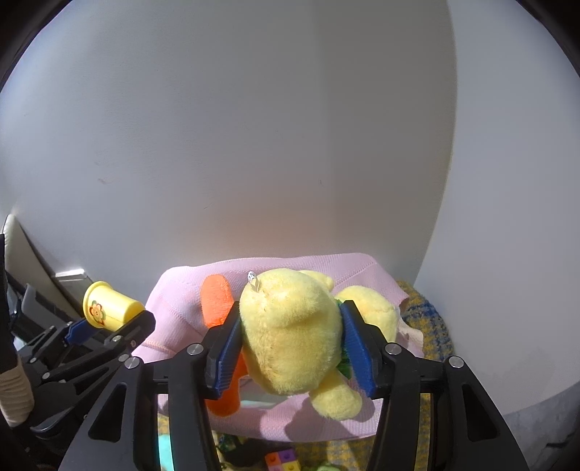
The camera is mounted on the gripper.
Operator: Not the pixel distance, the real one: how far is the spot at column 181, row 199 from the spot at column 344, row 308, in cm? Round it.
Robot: 31 cm
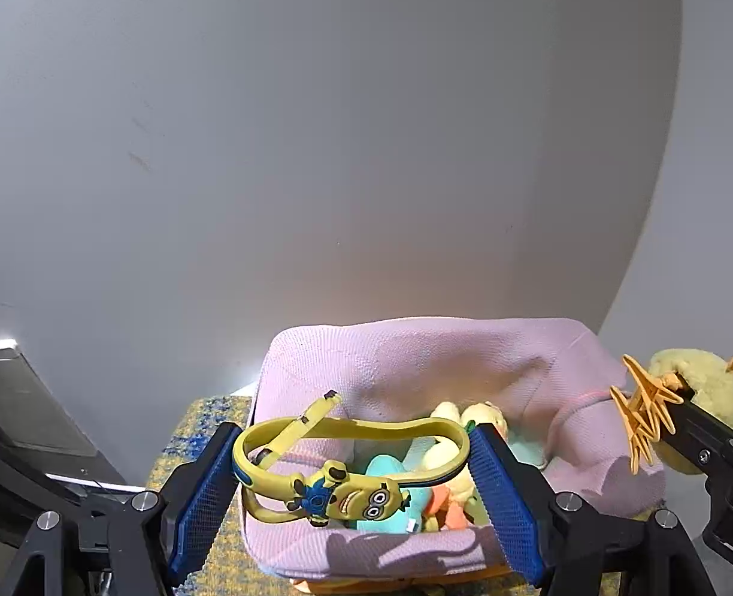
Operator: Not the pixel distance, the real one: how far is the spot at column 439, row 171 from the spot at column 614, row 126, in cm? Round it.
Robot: 21 cm
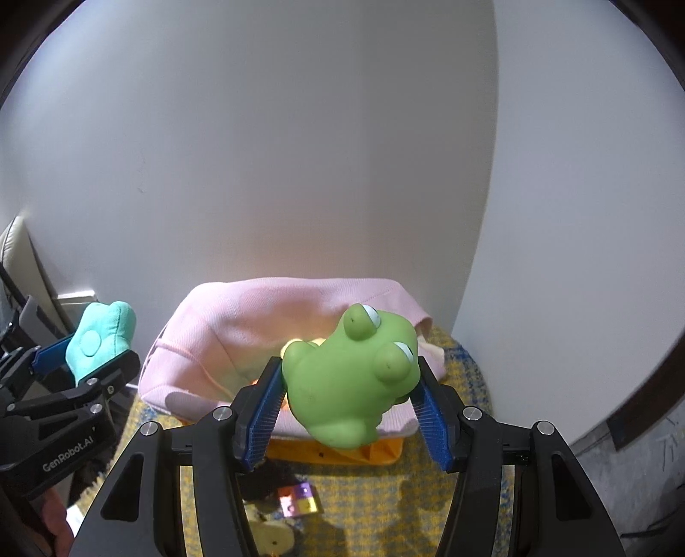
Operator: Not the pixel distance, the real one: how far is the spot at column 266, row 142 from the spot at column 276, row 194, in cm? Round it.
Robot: 8 cm
